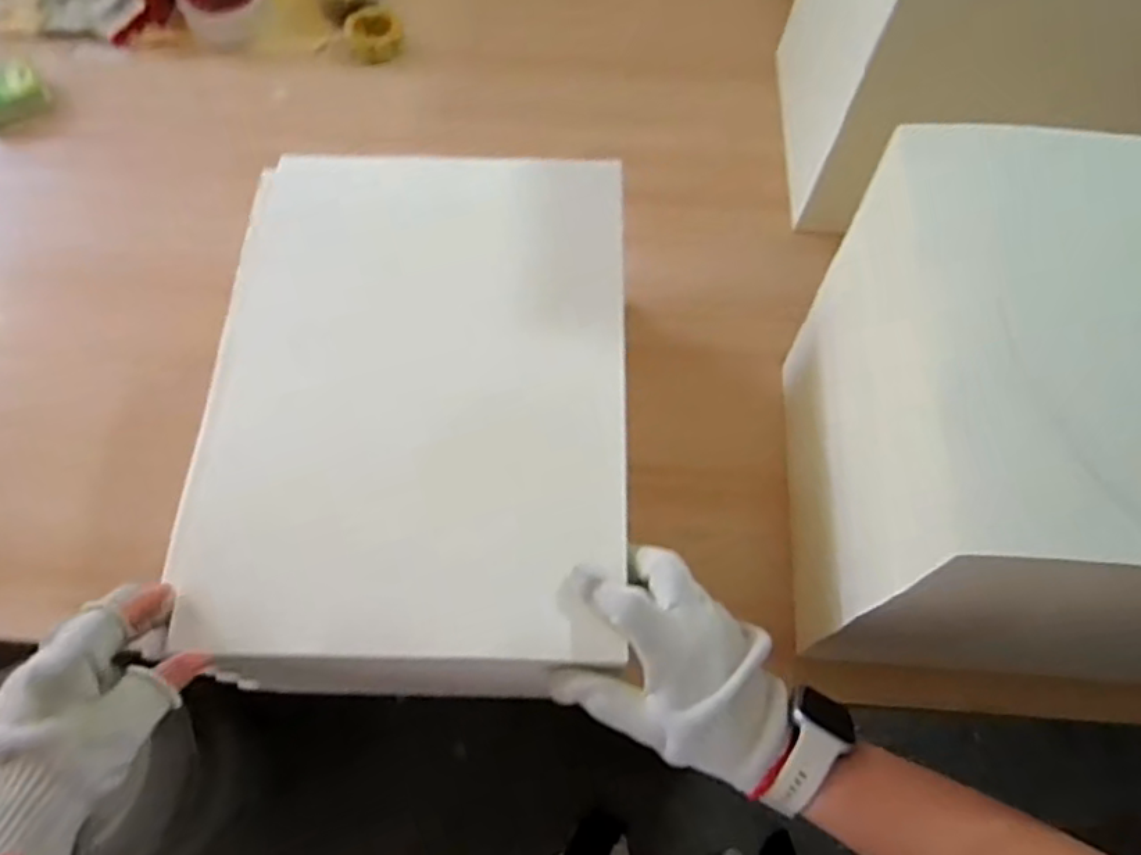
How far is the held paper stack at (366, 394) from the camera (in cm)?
52.5
